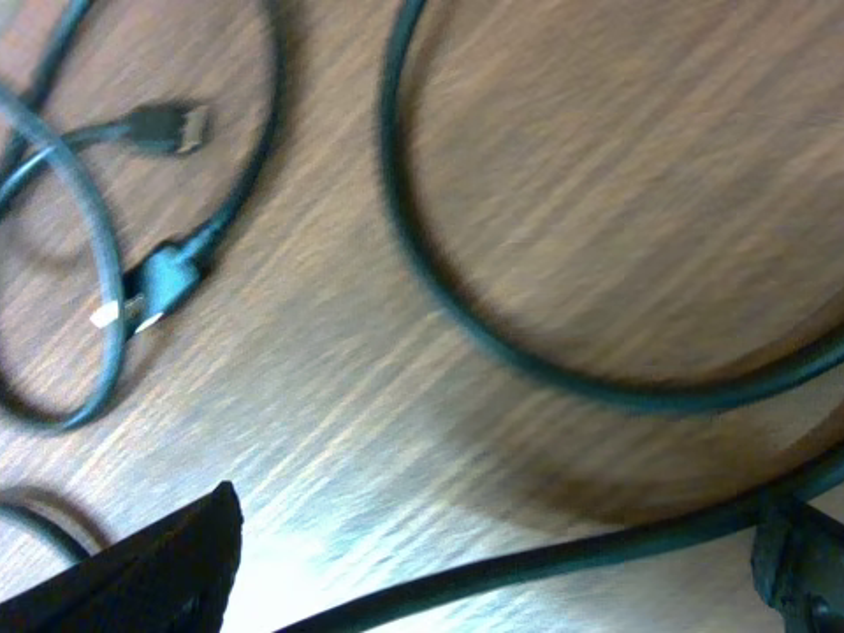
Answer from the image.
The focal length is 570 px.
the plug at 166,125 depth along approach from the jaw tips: 4 inches
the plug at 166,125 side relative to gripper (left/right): Left
